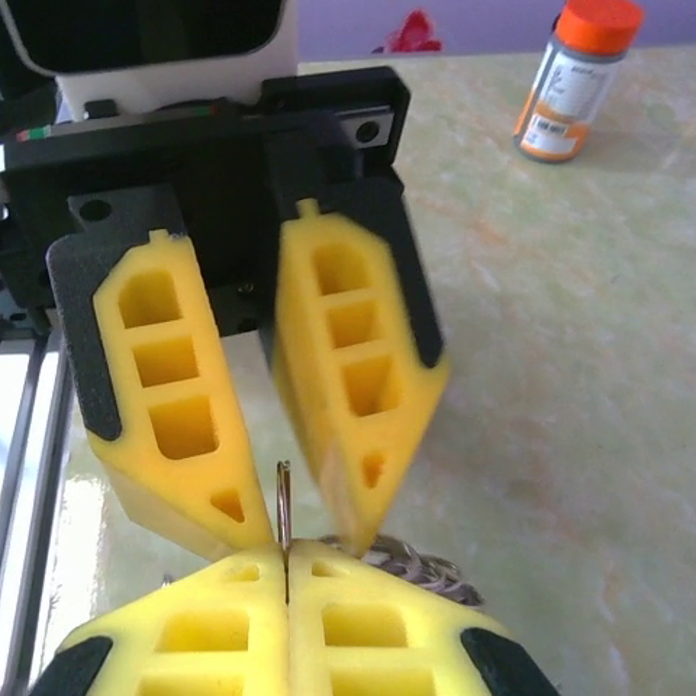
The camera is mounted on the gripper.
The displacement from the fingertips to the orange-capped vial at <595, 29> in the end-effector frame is 21.3 cm to the right, 11.0 cm up and 36.2 cm forward.
